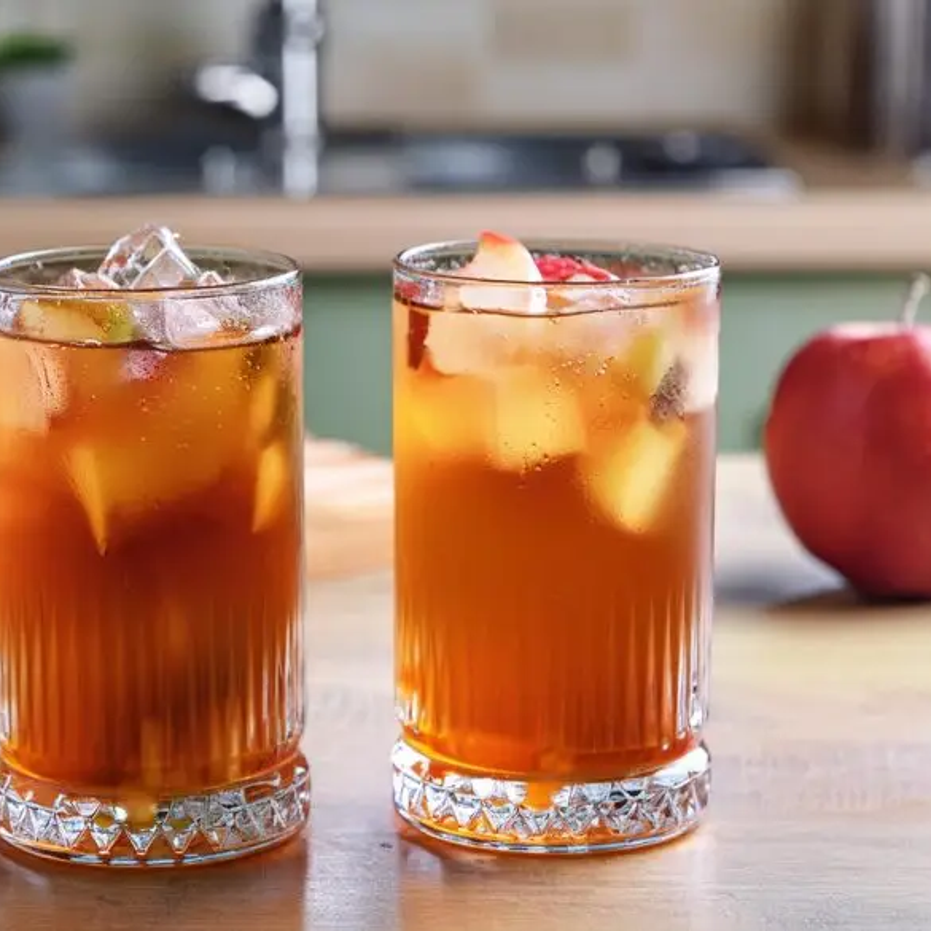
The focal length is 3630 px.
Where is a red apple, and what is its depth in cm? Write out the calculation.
Position in the image: (901, 449)
Endpoints: (871, 595), (923, 276)
Span in pixels = sqrt((923 - 871)^2 + (595 - 276)^2) = 323 px
Physical span ≈ 9.0 cm
Distance from the camera = focal length * physical span / span in pixels = 3630 * 9.0 / 323 = 101.1 cm
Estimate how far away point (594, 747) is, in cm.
82.9
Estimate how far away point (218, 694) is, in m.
0.822
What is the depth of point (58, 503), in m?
0.814
